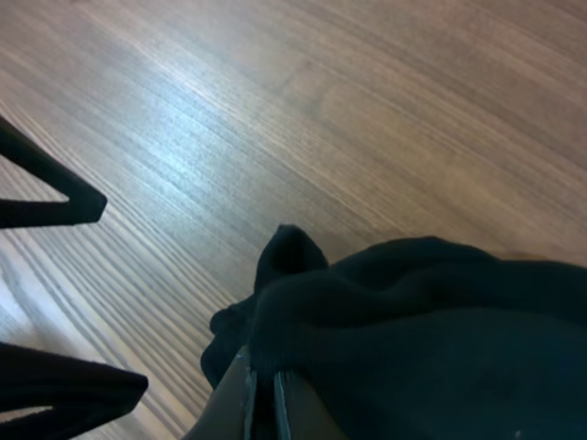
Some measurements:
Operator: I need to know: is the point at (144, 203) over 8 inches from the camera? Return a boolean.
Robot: true
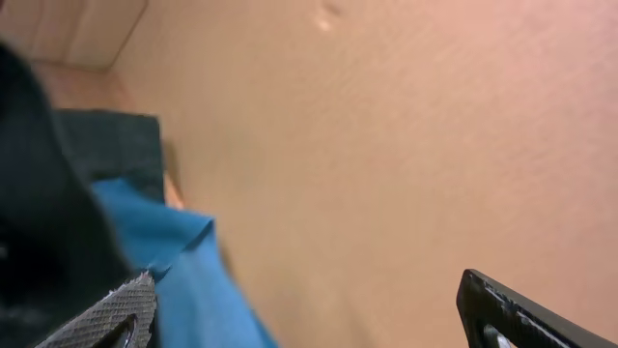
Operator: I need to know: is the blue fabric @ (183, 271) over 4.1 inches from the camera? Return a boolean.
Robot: true
